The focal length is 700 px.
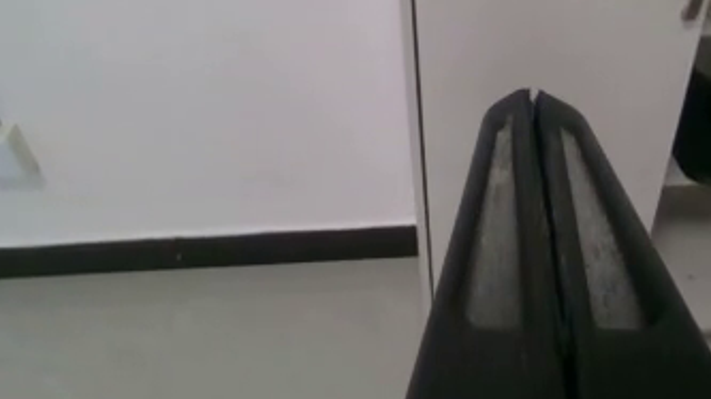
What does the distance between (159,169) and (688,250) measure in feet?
2.630

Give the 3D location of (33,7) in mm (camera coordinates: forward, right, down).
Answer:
(919, -390, -239)

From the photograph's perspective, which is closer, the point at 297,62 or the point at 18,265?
the point at 297,62

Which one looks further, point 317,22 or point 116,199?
point 116,199

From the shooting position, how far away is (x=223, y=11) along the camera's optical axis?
90.4 cm

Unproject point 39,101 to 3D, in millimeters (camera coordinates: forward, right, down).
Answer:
(1025, -421, -137)

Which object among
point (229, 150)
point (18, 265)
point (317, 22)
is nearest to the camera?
point (317, 22)

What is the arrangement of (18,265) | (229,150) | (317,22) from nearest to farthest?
(317,22), (229,150), (18,265)

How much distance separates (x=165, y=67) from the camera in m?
0.973

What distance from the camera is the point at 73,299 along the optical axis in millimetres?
1257

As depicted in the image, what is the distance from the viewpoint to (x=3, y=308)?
49.83 inches

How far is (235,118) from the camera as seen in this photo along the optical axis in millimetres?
1028

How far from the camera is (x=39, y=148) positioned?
1.089 metres

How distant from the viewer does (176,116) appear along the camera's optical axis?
1031mm

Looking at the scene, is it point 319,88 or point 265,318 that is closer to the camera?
point 319,88

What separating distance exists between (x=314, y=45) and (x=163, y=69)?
205 mm

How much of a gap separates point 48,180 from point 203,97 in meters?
0.303

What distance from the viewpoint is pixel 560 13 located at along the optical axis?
0.551 metres

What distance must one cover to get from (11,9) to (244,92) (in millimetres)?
290

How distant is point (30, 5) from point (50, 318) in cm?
54.5

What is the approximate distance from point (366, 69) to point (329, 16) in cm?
9.4

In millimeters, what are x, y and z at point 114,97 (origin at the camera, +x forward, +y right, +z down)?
(1014, -323, -143)

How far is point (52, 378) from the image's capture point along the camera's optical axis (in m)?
1.173
